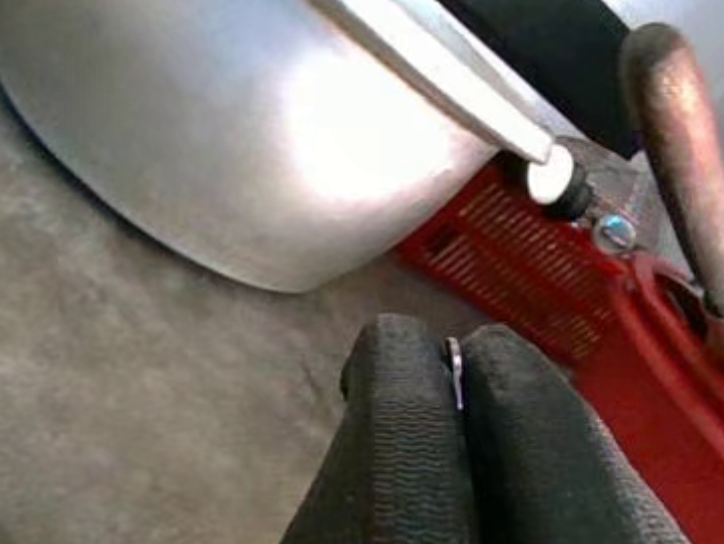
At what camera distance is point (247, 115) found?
0.860 feet

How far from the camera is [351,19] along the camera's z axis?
23.3 cm

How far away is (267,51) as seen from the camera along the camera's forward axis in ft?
0.81

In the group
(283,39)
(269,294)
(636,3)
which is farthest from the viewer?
(636,3)

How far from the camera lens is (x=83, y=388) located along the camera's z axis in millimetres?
221

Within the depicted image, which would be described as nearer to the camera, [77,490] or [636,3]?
[77,490]

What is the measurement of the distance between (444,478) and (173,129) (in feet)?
0.73

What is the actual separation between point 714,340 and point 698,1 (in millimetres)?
516

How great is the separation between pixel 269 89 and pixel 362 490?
207 millimetres

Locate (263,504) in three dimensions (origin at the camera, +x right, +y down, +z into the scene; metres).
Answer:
(-0.029, 0.068, 0.237)

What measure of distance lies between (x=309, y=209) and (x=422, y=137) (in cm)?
4.9

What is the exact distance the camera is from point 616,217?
394mm

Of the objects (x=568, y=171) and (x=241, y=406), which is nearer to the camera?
(x=241, y=406)

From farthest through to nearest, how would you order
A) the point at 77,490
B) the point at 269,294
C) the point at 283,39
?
the point at 269,294 → the point at 283,39 → the point at 77,490

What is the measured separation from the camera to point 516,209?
0.46m

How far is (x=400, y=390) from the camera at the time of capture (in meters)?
0.08

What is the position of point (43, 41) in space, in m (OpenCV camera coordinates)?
(-0.109, -0.079, 0.281)

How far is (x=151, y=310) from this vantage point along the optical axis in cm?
27.2

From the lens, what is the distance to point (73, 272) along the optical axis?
0.26 meters

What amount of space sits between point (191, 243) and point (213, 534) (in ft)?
0.38

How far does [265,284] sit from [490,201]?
17.9 centimetres

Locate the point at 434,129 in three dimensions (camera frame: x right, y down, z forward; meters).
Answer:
(0.024, -0.047, 0.271)
